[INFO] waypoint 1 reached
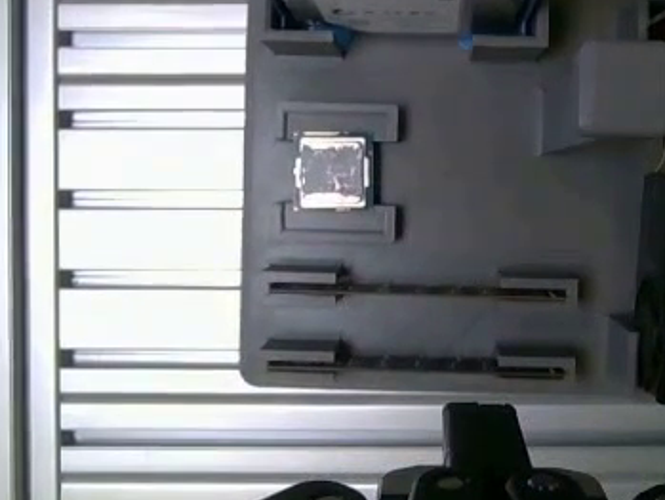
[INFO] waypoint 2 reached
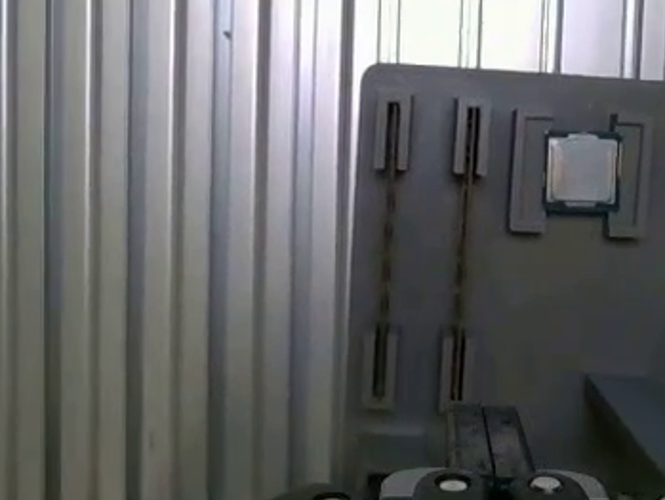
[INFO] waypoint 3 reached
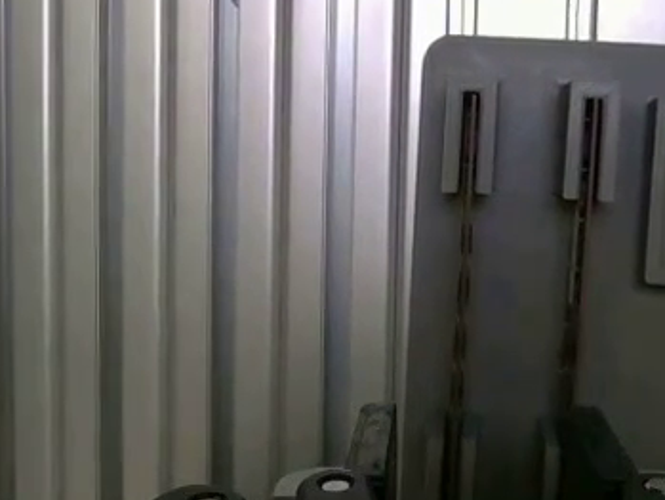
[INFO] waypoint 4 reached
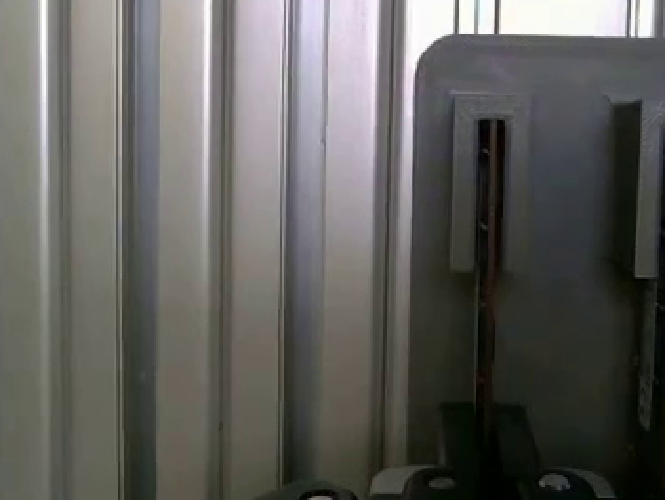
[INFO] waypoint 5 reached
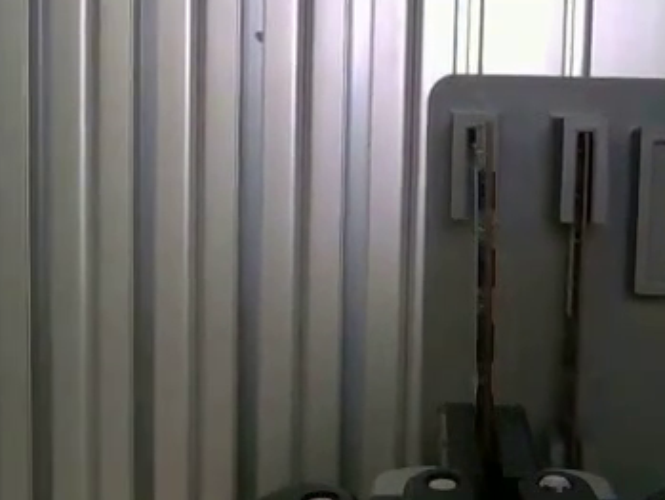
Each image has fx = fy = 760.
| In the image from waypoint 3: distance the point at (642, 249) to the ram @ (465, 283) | 58 mm |
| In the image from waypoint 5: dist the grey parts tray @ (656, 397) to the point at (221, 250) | 166 mm |
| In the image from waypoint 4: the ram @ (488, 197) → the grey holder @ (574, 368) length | 45 mm |
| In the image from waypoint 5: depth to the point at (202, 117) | 279 mm |
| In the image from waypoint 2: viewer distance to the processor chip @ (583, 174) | 335 mm |
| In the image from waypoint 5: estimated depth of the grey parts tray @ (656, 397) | 262 mm |
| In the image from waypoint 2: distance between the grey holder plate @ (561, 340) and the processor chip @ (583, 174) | 82 mm |
